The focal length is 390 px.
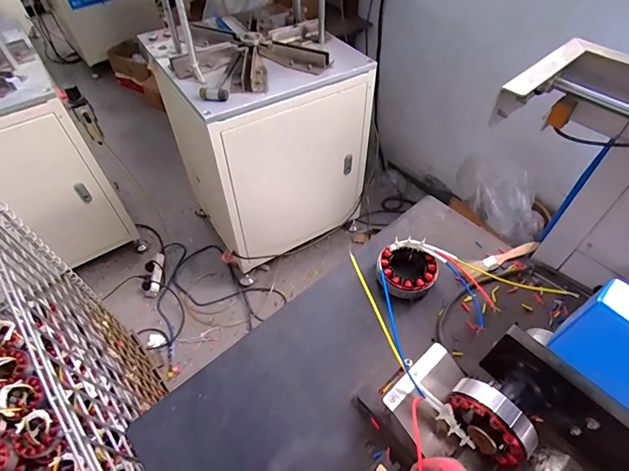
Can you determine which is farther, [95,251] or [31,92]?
[95,251]

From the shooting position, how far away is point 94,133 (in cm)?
131.7

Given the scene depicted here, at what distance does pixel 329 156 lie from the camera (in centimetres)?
128.2

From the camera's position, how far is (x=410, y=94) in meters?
1.69

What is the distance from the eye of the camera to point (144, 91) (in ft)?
7.22

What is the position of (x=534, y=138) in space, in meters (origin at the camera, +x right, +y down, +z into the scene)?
(0.643, -0.283, 1.127)

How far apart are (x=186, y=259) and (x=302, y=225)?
52.1 cm

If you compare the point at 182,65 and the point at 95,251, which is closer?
the point at 182,65

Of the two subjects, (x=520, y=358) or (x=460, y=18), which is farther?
(x=460, y=18)

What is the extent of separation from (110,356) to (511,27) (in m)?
1.46

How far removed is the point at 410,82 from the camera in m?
1.65

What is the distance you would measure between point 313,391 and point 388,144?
1.64 metres

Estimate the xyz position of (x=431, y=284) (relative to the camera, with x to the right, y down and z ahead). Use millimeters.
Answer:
(171, 72, 562)

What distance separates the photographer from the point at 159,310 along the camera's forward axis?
4.671 ft

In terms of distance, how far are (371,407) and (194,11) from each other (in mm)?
2097

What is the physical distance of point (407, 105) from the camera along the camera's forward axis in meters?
1.73

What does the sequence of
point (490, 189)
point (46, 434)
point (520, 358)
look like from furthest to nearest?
point (490, 189)
point (46, 434)
point (520, 358)

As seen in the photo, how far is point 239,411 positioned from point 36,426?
0.59 m

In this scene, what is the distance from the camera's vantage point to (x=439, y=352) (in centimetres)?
45.8

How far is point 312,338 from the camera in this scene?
1.782ft

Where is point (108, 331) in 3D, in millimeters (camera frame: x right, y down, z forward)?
(-541, 251, 1012)

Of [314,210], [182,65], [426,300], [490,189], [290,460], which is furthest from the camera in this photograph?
[314,210]

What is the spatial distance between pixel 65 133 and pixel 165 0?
0.50 m
